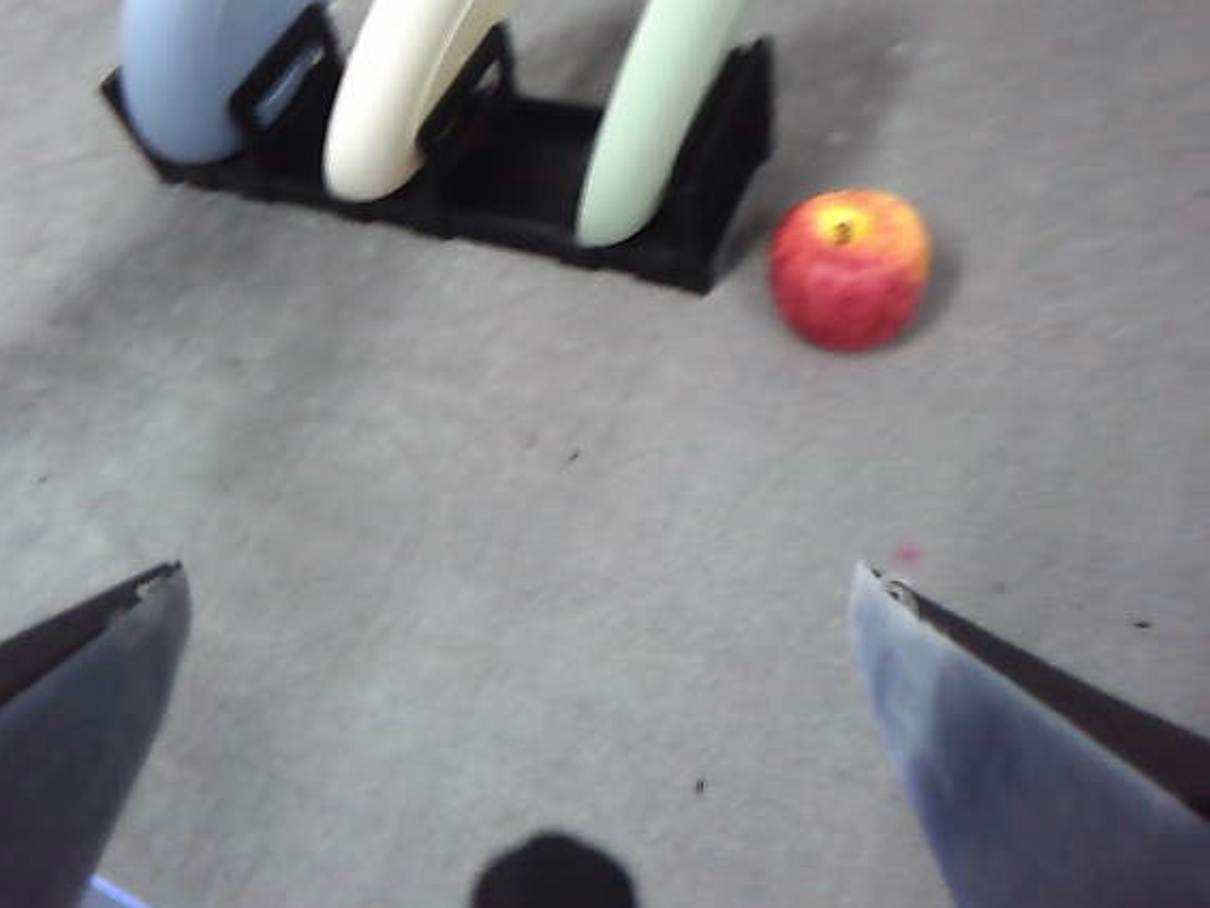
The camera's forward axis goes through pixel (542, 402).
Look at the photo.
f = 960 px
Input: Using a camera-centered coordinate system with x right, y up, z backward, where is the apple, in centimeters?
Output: 13.9, 7.0, -43.4
